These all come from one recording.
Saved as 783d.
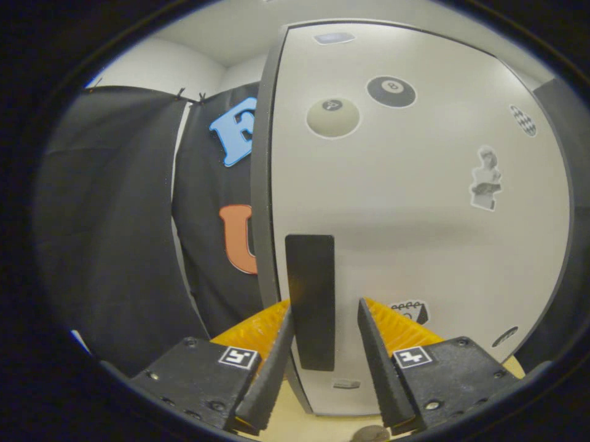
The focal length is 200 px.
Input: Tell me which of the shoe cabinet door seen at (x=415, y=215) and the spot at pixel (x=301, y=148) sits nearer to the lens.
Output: The shoe cabinet door seen at (x=415, y=215).
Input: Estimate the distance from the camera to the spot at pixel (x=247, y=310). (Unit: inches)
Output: Approximately 29.5 in.
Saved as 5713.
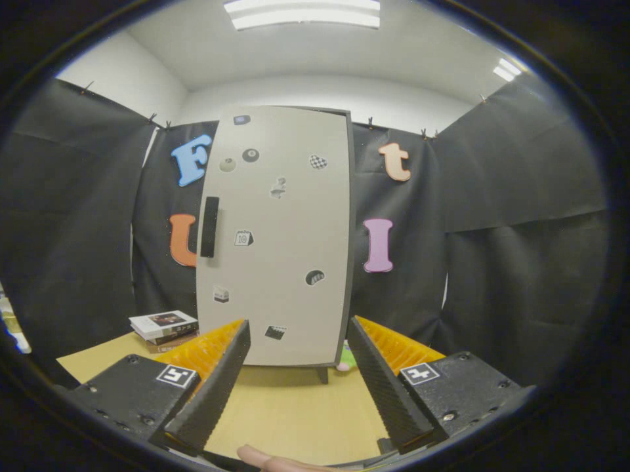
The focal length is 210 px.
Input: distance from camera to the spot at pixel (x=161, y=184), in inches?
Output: Approximately 37.6 in.
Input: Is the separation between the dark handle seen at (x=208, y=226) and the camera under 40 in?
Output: Yes.
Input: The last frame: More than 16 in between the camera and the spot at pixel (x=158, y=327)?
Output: Yes.
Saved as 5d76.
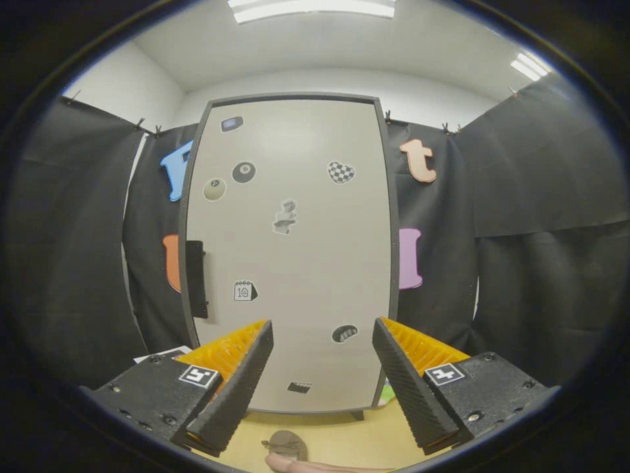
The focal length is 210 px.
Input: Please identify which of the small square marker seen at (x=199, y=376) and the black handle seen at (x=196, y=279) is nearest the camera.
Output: The small square marker.
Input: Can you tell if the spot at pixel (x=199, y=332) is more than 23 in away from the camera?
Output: No.
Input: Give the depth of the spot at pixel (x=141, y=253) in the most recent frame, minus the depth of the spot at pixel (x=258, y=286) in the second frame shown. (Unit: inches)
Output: 11.7 in.
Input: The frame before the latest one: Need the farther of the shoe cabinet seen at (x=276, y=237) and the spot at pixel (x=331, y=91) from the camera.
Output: The spot at pixel (x=331, y=91).
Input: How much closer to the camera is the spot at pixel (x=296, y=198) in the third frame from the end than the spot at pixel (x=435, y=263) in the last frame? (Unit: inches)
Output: 28.1 in.
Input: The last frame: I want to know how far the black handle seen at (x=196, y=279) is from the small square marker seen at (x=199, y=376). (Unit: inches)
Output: Approximately 10.9 in.
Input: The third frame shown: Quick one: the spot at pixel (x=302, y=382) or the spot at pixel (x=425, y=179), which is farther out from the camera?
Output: The spot at pixel (x=425, y=179).
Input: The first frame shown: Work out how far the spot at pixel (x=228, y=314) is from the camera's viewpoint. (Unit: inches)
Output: Approximately 30.8 in.
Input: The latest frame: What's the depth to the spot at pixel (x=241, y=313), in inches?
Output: Approximately 12.8 in.
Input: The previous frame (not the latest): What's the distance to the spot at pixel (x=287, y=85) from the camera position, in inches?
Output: Approximately 60.3 in.
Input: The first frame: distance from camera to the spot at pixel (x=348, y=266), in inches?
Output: Approximately 5.6 in.
